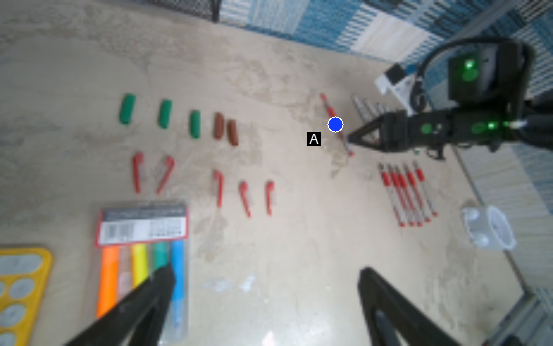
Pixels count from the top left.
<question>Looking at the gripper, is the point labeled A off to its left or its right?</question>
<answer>right</answer>
